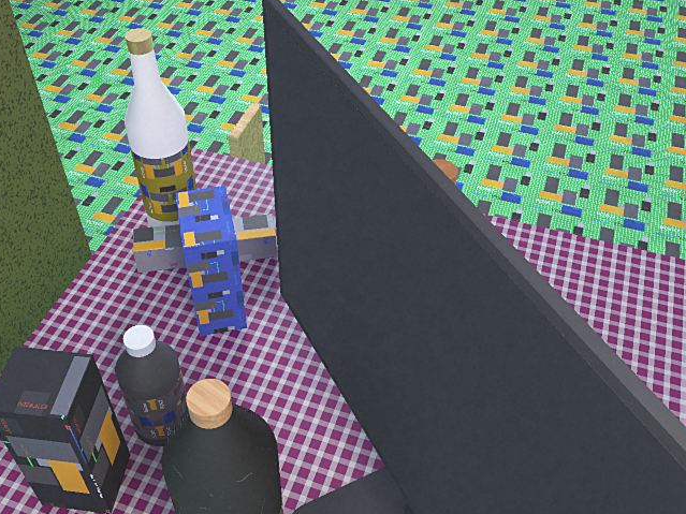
The box located at column 60, row 428 from the bottle located at column 156, row 135, distance?
about 15.7 inches
Which is closest to the camera between the bottle located at column 156, row 135 and the box located at column 60, row 428?
the box
Tell me the depth offset from point column 361, row 118 to point column 175, row 441.
about 3.1 inches
How far is point column 380, row 88 from where the picture was taken?
about 109.6 inches
From where this photo was taken, how far away is point column 248, row 200?
about 43.3 inches
Point column 563, row 167 closer than 70 inches to the lens? (yes/no)
no
I need the actual distance from point column 175, row 441 to point column 248, row 200, not the on-screen one.
about 23.8 inches
